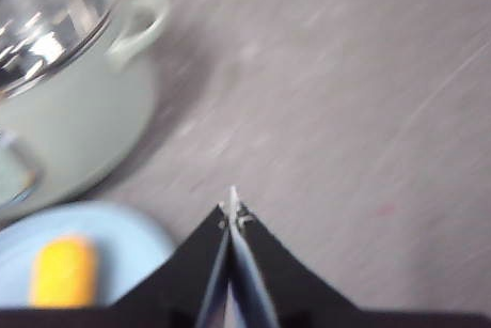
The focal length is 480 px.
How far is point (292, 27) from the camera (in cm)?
56.2
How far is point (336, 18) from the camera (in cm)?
55.9
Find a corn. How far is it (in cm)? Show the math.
Position in the image: (65, 267)
Edges: (33, 271), (96, 271)
Apparent size = 96 - 33 = 63 px
Real size: about 4.3 cm
Distance = focal length * real size / apparent size = 480 * 4.3 / 63 = 32.8 cm
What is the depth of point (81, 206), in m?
0.394
